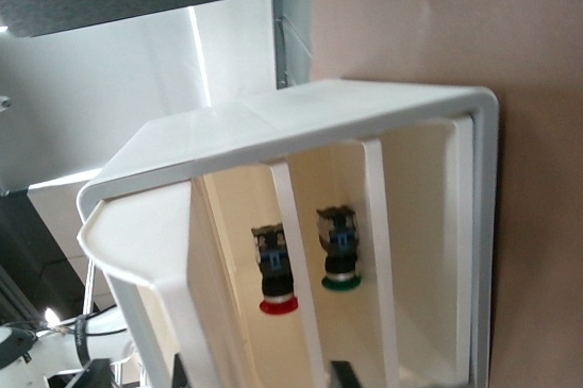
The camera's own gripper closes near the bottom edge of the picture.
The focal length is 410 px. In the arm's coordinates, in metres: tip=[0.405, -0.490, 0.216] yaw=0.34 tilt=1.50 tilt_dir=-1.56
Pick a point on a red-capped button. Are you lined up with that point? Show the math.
Red-capped button: pixel (277, 307)
Spot straight below the gripper: right of the picture
Gap right in the picture ≈ -0.034 m
Gap up in the picture ≈ -0.207 m
Picture right, in the arm's axes = (cos(yaw), sin(yaw)) = (cos(0.34), sin(0.34)) = (0.943, 0.333)
Picture up, in the arm's axes = (-sin(yaw), cos(yaw)) = (-0.333, 0.943)
Move = gap right × picture right + gap up × picture up = -0.034 × (0.943, 0.333) + (-0.207) × (-0.333, 0.943) = (0.037, -0.207) m
New position = tip + move = (0.405, -0.490) + (0.037, -0.207) = (0.442, -0.697) m
Length of the move = √(0.037² + (-0.207)²) = 0.210 m
Lined up (within 0.02 m)? 0.210 ≥ 0.02, so no
